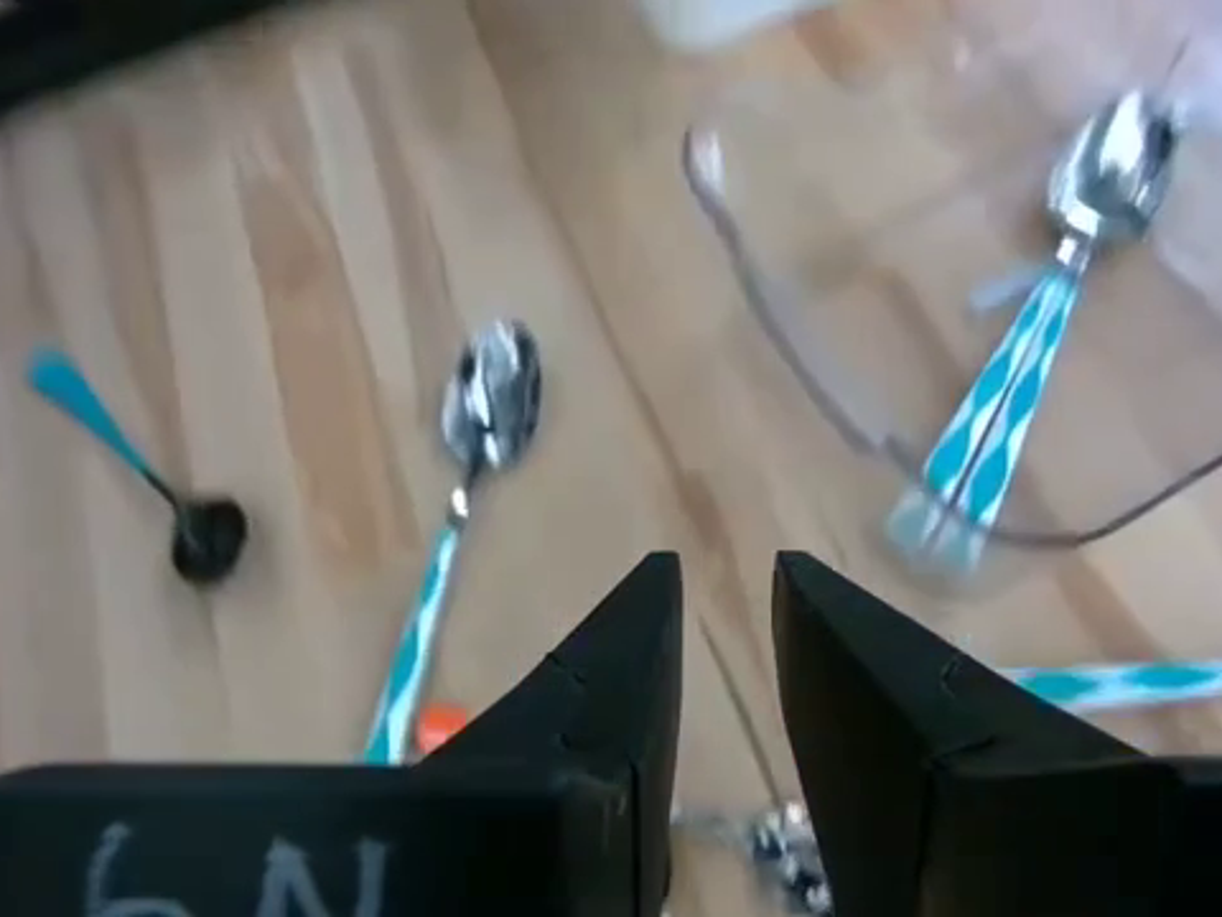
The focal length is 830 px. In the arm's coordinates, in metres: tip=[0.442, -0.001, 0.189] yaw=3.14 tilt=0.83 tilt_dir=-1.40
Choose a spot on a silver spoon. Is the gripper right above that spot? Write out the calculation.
Silver spoon: at (1113, 169)
Going straight down, the gripper lands at: (802, 748)
Gap right in the image: about 0.135 m
Gap up in the image: about 0.204 m
Image right, in the arm's axes = (cos(yaw), sin(yaw)) = (cos(3.14), sin(3.14)) = (-1.000, 0.002)
Image up, in the arm's axes = (-sin(yaw), cos(yaw)) = (-0.002, -1.000)
Move = gap right * image right + gap up * image up = 0.135 * (-1.000, 0.002) + 0.204 * (-0.002, -1.000) = (-0.135, -0.204) m
New position = tip + move = (0.442, -0.001) + (-0.135, -0.204) = (0.307, -0.205) m
Distance to move = sqrt((-0.135)^2 + (-0.204)^2) = 0.245 m
Lined up (within 0.02 m)? 0.245 >= 0.02, so no
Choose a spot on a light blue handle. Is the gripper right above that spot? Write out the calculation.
Light blue handle: at (411, 661)
Going straight down, the gripper lands at: (802, 748)
Gap right in the image: about -0.137 m
Gap up in the image: about 0.032 m
Image right, in the arm's axes = (cos(yaw), sin(yaw)) = (cos(3.14), sin(3.14)) = (-1.000, 0.002)
Image up, in the arm's axes = (-sin(yaw), cos(yaw)) = (-0.002, -1.000)
Move = gap right * image right + gap up * image up = -0.137 * (-1.000, 0.002) + 0.032 * (-0.002, -1.000) = (0.137, -0.032) m
New position = tip + move = (0.442, -0.001) + (0.137, -0.032) = (0.579, -0.033) m
Distance to move = sqrt(0.137^2 + (-0.032)^2) = 0.141 m
Lined up (within 0.02 m)? 0.141 >= 0.02, so no
